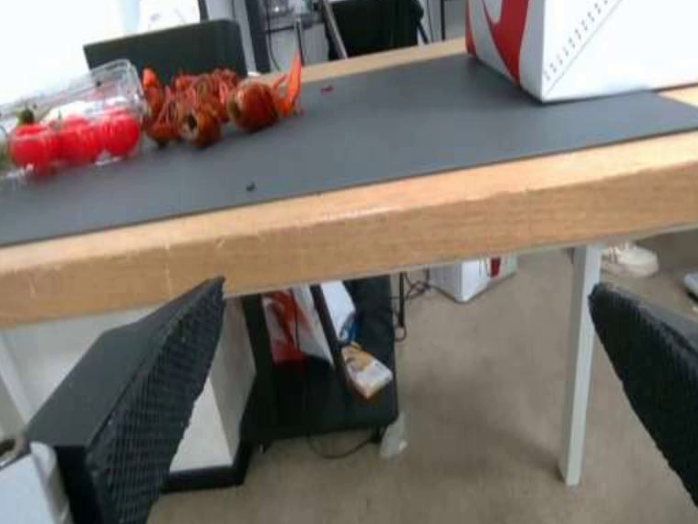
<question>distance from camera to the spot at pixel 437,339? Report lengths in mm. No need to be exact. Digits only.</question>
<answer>1476</answer>
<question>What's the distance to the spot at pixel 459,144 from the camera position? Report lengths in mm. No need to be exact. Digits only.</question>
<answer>248</answer>
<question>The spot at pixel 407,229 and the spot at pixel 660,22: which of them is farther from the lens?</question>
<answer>spot at pixel 660,22</answer>
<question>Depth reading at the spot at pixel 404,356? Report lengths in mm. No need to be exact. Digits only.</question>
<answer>1437</answer>
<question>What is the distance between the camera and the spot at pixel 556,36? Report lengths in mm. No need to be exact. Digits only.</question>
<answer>267</answer>
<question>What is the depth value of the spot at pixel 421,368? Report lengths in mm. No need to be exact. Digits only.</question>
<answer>1376</answer>
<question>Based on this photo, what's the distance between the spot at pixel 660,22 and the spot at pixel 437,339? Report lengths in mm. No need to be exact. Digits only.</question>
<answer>1257</answer>
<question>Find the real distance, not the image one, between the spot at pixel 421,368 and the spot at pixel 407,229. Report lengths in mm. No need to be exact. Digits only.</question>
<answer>1229</answer>
